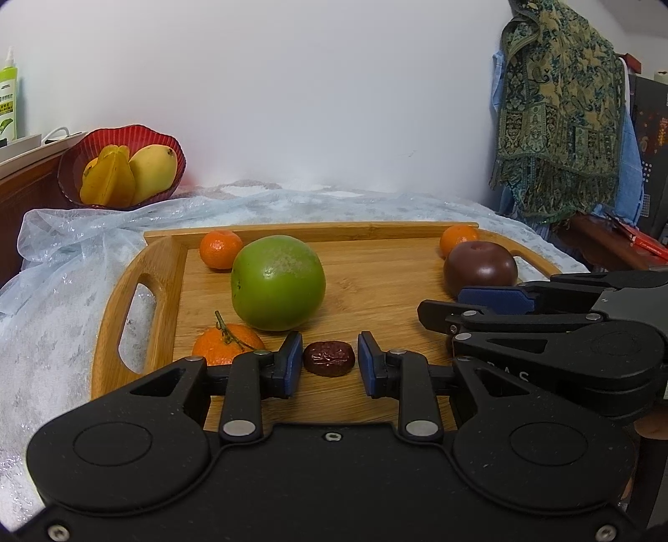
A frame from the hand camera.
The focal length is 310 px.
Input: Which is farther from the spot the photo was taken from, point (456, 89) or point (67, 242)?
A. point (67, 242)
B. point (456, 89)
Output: B
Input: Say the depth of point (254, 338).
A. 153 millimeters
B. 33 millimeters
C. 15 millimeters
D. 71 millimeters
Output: A
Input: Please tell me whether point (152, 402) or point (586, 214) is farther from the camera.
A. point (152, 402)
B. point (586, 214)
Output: B
